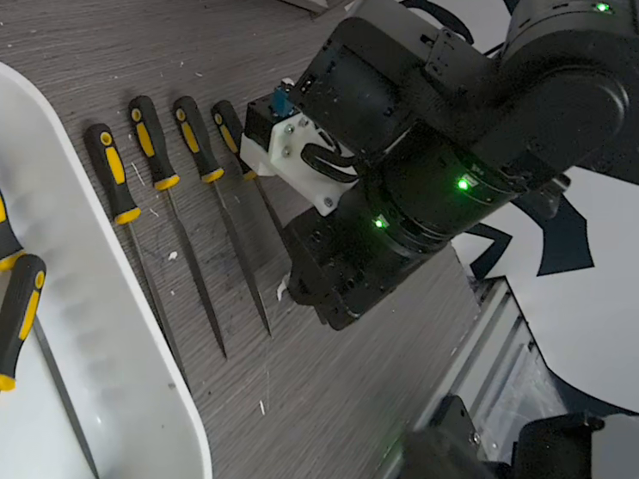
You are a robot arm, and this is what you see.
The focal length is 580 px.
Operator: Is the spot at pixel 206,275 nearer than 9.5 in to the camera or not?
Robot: No.
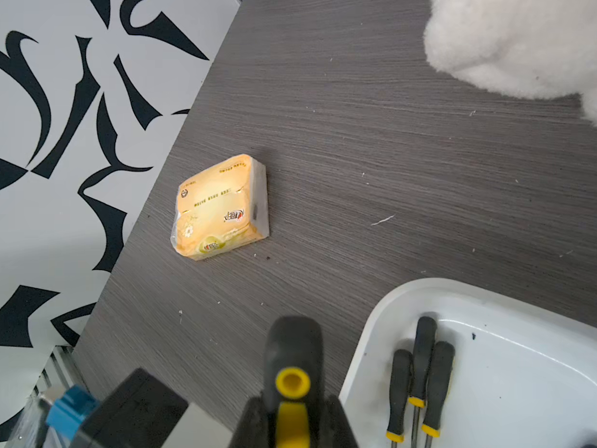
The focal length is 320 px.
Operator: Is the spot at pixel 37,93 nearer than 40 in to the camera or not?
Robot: Yes.
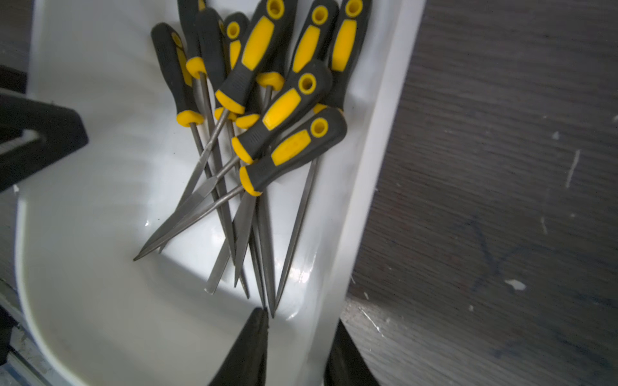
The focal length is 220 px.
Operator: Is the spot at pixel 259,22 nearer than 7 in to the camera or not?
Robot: Yes.
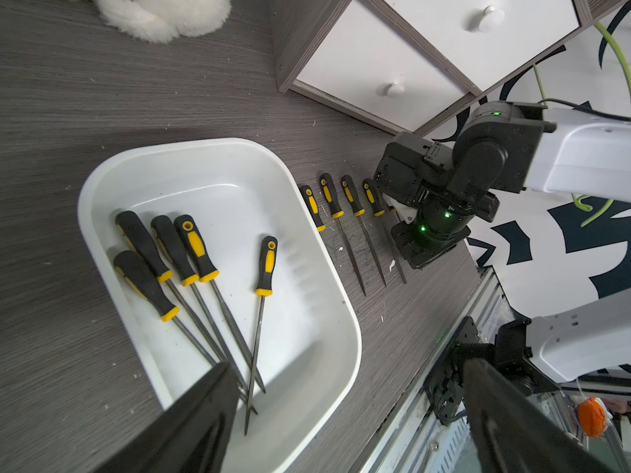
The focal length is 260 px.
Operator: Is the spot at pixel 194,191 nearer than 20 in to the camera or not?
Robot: Yes.
